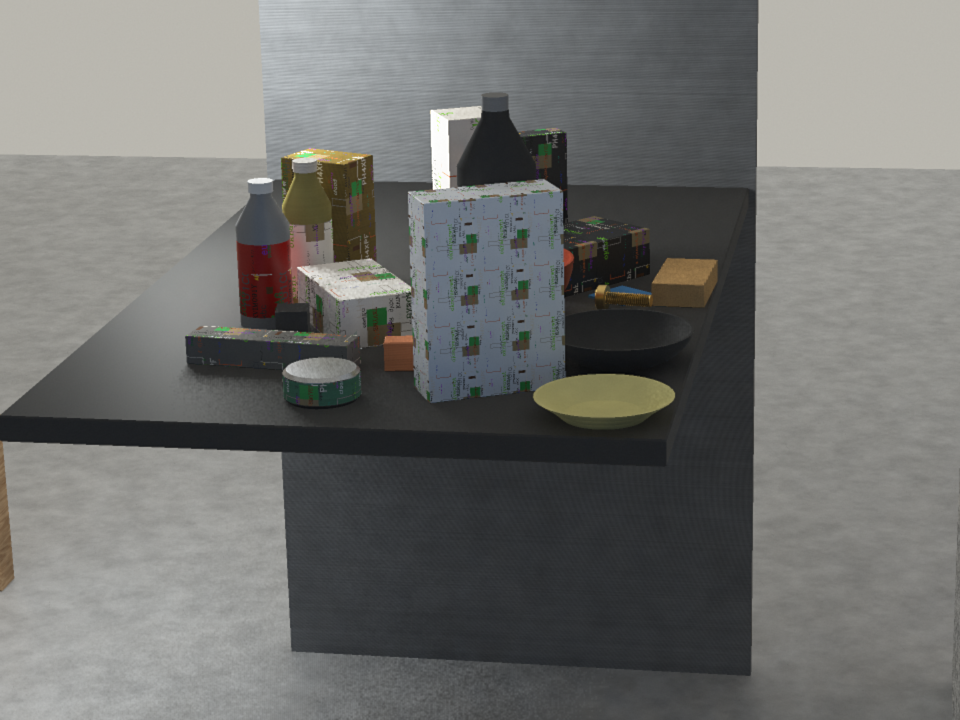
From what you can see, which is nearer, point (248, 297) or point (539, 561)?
point (248, 297)

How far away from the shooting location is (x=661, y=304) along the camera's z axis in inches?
116.01

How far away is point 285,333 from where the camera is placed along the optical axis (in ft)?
9.035

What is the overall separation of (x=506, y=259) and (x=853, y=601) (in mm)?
1675

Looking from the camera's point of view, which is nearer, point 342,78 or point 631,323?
point 631,323

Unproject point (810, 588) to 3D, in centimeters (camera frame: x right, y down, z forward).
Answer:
(56.7, 39.2, 411.5)

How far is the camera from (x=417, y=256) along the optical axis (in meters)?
2.583

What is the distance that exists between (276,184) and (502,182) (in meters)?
1.079

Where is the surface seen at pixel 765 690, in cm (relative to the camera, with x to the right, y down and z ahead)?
(44.4, 51.3, 372.8)

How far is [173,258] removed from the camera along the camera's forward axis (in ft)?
20.959

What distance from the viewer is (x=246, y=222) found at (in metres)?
2.861

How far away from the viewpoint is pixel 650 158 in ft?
11.698

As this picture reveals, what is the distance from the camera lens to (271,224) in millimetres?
2858

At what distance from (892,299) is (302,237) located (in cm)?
314.7

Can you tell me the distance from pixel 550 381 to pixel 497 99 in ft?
1.032

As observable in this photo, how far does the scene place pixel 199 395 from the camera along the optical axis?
264.9cm

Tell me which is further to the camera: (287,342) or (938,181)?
(938,181)
